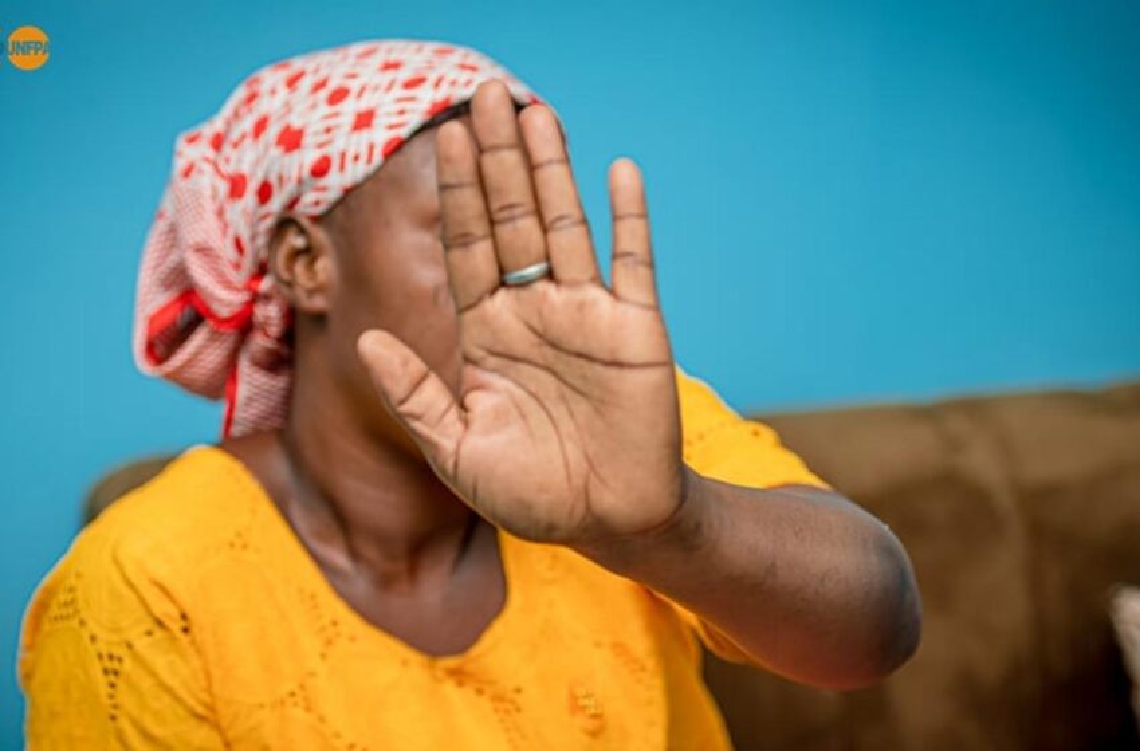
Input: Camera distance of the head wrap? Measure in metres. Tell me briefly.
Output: 1.3 m or so.
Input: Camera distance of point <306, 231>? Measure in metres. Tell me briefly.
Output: 1.3 m or so.
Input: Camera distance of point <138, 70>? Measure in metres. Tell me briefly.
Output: 1.6 m or so.
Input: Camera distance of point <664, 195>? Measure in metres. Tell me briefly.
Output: 1.8 m or so.
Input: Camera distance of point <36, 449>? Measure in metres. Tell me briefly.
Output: 1.6 m or so.
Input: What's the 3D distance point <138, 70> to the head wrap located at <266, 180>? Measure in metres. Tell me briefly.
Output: Around 0.4 m, point to point.
